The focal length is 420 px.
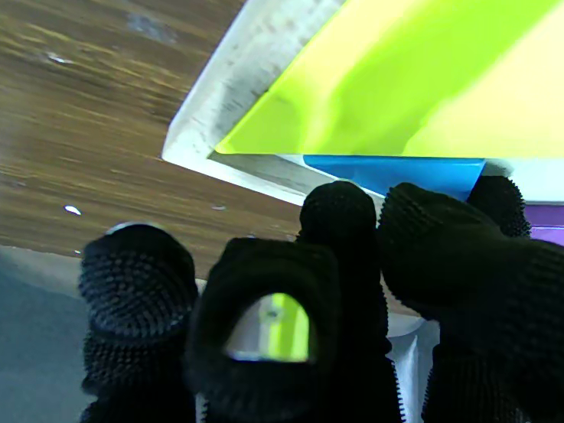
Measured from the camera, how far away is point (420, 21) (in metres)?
0.068

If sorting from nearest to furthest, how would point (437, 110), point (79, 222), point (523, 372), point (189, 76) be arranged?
point (523, 372) < point (437, 110) < point (189, 76) < point (79, 222)

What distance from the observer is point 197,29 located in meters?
0.094

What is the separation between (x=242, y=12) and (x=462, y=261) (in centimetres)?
6.2

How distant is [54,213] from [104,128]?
10.9 cm

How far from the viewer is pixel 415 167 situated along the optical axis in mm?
114

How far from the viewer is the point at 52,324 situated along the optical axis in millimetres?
332

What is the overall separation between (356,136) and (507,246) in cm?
4.3

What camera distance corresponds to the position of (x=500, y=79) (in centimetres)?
7.7

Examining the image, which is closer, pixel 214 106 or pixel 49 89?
pixel 214 106

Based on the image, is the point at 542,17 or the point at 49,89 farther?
the point at 49,89

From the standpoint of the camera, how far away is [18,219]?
0.806 ft

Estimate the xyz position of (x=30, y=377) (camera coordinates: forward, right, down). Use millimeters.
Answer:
(315, -181, 120)

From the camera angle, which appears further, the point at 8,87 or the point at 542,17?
the point at 8,87

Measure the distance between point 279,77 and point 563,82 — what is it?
0.055m

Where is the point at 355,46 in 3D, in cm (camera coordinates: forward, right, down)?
(7.6, 1.4, -3.0)

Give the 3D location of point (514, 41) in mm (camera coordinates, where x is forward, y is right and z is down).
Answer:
(69, 40, -29)

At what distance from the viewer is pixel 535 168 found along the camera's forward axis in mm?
114

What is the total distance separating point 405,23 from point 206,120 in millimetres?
53

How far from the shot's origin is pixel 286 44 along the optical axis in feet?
0.256

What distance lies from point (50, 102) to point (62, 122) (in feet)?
0.034

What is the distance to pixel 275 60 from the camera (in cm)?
8.2

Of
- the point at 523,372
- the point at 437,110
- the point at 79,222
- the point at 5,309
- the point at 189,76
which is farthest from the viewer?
the point at 5,309
